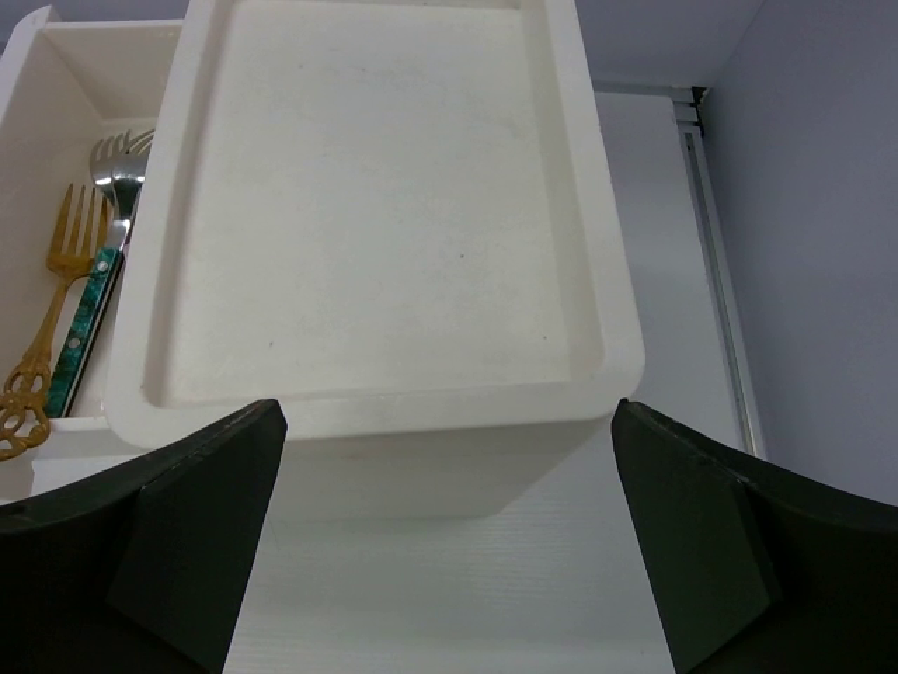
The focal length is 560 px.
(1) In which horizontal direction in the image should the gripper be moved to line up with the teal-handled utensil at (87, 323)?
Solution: left
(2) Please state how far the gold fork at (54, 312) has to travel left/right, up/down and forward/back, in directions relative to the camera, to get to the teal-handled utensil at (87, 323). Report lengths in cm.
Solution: right: 2.0, down: 0.6 and back: 0.2
